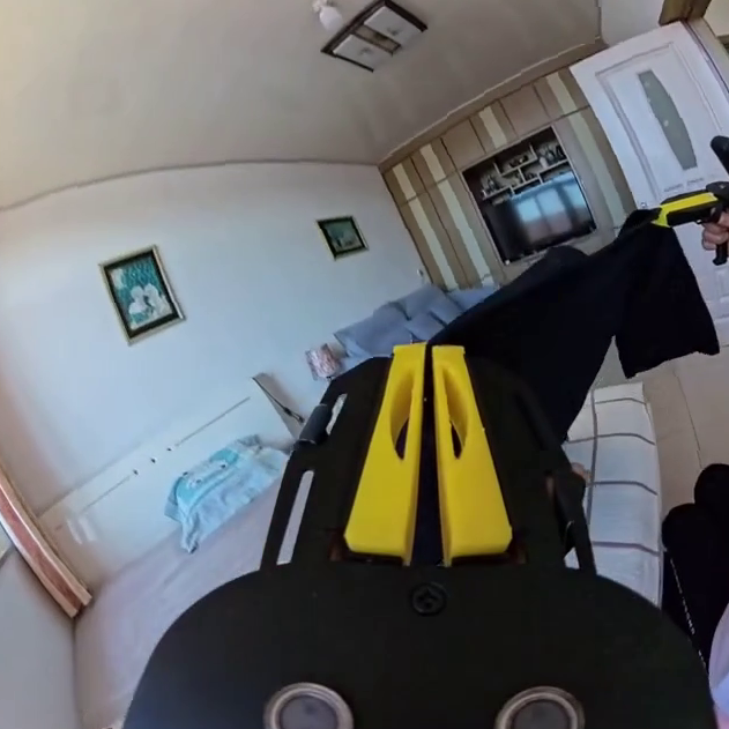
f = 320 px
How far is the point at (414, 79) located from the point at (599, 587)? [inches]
roughly 140.4 in
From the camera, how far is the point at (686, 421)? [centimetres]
The point at (686, 421) sits about 117.5 cm away.
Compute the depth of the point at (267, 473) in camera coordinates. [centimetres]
The camera is 187.7 cm from the point at (267, 473).
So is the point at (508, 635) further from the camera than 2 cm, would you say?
yes
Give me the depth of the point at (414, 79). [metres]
It's about 2.313 m away.
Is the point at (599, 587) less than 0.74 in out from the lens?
no
